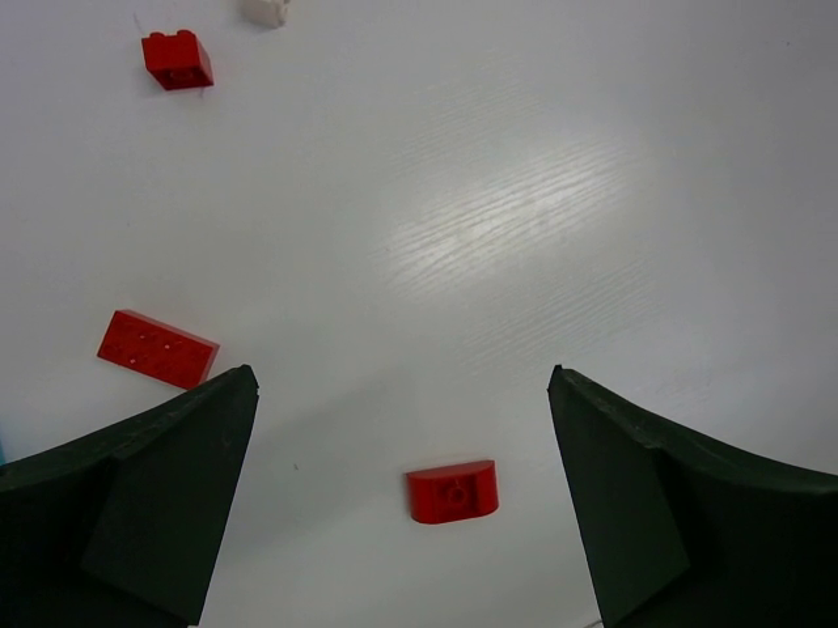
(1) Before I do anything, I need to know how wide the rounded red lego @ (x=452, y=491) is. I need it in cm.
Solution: Probably around 3.6 cm.
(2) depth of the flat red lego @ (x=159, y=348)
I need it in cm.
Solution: Looks like 32.0 cm.
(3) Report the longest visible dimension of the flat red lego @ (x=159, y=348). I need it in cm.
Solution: It's about 6.5 cm long.
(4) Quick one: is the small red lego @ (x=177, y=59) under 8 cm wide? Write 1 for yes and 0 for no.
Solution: 1
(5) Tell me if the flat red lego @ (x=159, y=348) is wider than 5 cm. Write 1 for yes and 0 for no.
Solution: 0
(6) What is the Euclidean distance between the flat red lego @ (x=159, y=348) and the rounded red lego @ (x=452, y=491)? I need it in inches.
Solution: The distance is about 8.3 in.
